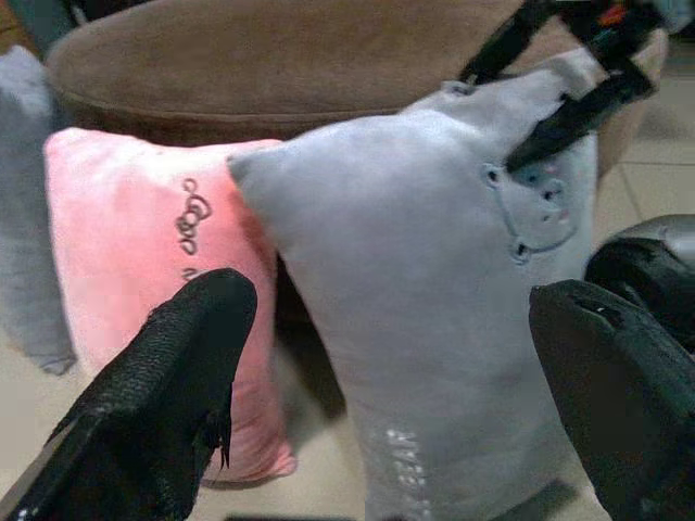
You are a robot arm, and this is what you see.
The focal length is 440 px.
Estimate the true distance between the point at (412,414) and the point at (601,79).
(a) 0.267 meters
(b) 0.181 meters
(a) 0.267 meters
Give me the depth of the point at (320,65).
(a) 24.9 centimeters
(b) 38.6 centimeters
(b) 38.6 centimeters
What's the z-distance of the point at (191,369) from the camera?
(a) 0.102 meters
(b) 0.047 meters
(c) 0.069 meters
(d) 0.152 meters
(c) 0.069 meters
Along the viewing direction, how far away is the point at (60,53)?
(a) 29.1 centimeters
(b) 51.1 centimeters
(b) 51.1 centimeters
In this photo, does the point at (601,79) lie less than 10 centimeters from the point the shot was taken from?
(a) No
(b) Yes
(a) No
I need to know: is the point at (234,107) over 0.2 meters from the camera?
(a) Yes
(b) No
(a) Yes
